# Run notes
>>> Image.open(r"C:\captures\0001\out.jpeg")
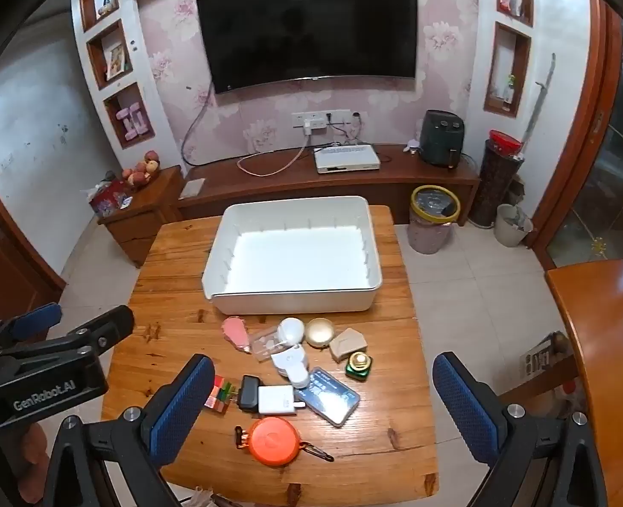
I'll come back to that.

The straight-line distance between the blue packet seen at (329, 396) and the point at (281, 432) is 0.091 m.
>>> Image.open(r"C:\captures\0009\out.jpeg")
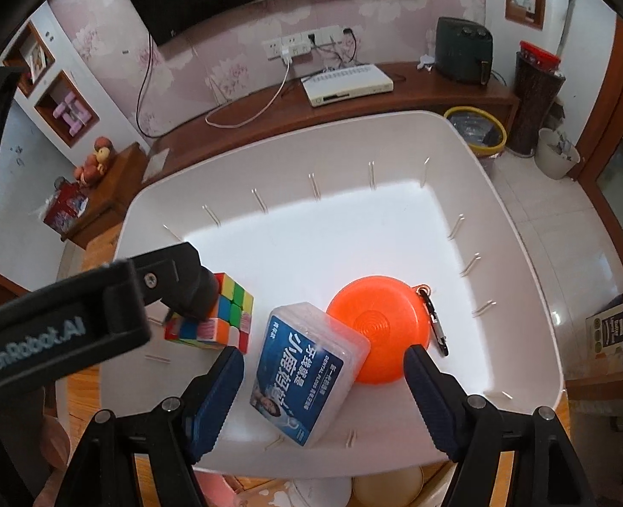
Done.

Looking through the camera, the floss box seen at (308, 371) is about 0.136 m away.
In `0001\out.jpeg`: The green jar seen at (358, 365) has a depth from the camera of 0.360 m.
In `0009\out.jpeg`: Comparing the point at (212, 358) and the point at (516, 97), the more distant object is the point at (516, 97).
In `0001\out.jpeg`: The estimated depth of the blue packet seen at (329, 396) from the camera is 0.345 m.
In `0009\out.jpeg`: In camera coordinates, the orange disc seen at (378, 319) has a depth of 0.161 m.
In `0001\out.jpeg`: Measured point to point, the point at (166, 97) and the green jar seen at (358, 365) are 1.665 m apart.
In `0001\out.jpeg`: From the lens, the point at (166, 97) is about 1.186 m away.
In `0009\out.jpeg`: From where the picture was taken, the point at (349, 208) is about 0.260 m away.
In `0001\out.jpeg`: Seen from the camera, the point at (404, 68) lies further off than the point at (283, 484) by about 0.806 m.
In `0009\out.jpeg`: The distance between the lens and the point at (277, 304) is 0.231 m.
